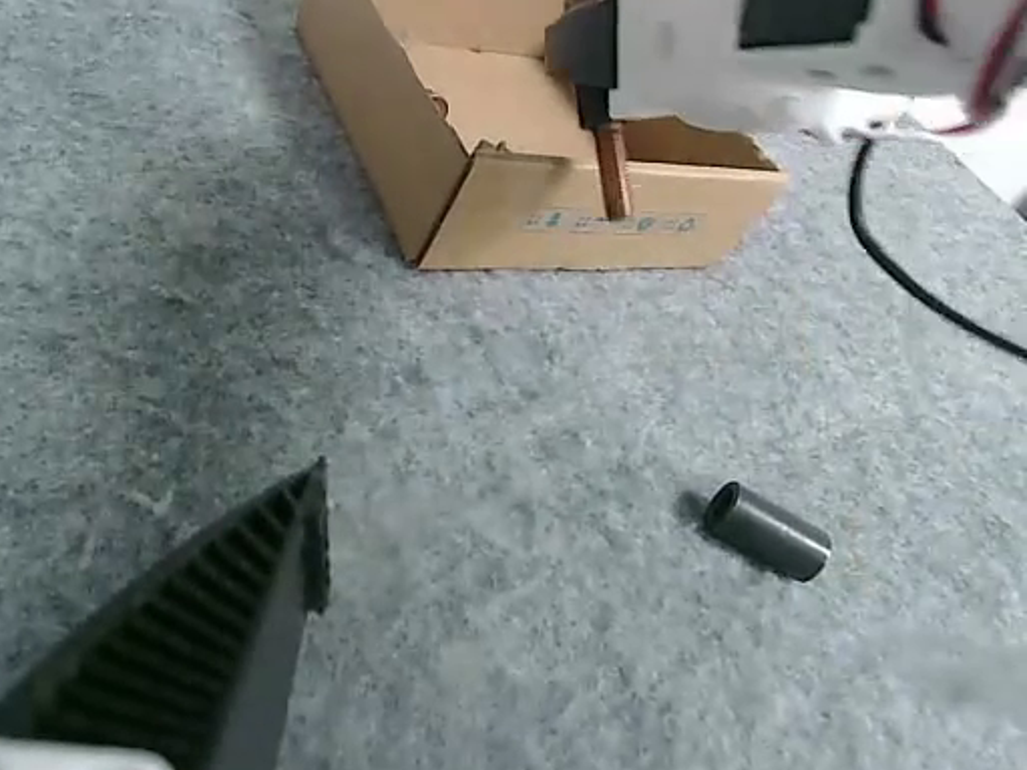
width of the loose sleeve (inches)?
About 0.7 inches.
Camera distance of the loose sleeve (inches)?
About 11.0 inches.
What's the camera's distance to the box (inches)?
About 13.0 inches.
